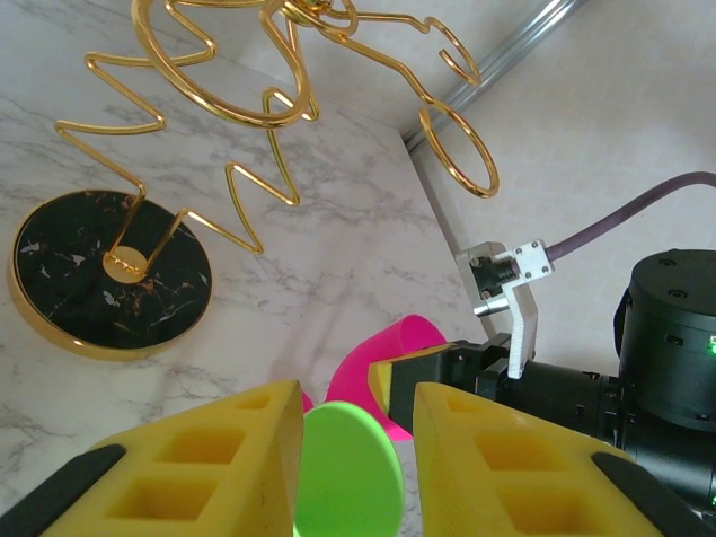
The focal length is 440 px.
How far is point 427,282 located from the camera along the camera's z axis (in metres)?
0.70

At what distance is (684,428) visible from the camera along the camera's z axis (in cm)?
19.1

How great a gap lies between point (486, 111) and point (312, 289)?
20.78 inches

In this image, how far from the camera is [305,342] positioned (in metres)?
0.48

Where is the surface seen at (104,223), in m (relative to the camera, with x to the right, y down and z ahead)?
(-0.216, -0.038, 0.372)

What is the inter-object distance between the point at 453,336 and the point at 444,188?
0.34 meters

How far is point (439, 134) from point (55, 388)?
31.10 inches

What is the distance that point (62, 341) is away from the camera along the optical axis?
0.32m

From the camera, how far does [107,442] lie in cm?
6.5

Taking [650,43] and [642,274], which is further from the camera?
[650,43]

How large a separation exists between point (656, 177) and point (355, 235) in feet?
1.43

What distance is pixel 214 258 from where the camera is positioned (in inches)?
17.89

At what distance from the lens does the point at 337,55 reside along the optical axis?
694mm

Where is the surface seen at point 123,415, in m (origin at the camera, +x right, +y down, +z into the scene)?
(-0.177, 0.111, 0.331)

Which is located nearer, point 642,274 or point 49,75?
point 642,274

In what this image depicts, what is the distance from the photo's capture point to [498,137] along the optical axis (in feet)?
2.64

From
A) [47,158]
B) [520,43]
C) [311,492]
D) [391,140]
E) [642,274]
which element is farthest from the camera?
[391,140]

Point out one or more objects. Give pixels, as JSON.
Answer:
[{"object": "green glass", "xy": [346, 472]}]
